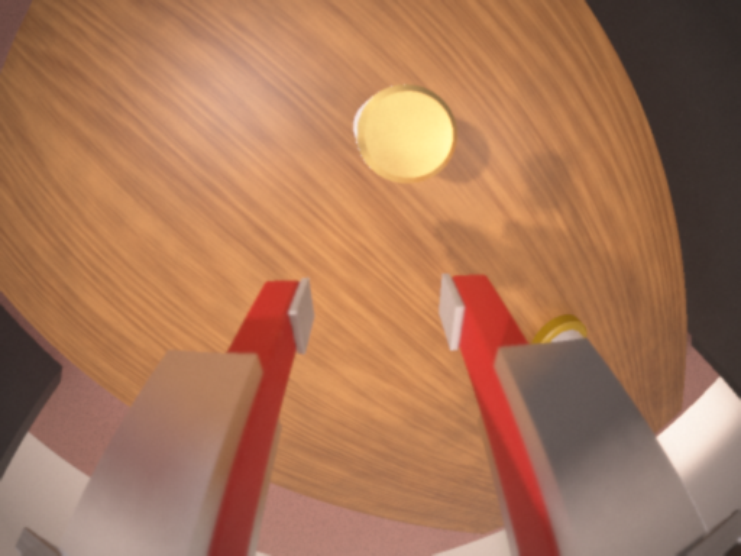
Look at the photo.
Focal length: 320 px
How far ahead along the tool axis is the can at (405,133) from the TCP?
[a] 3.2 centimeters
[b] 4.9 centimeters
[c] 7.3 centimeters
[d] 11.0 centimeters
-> c
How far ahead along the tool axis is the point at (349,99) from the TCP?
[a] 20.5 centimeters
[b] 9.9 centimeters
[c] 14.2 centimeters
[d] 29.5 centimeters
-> a
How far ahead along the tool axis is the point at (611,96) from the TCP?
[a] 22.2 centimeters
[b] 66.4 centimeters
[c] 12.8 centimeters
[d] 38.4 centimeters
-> a
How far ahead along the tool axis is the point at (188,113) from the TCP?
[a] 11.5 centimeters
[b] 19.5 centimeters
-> b
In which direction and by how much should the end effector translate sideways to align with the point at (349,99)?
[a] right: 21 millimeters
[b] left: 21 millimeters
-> b
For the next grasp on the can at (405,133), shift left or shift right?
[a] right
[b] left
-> a
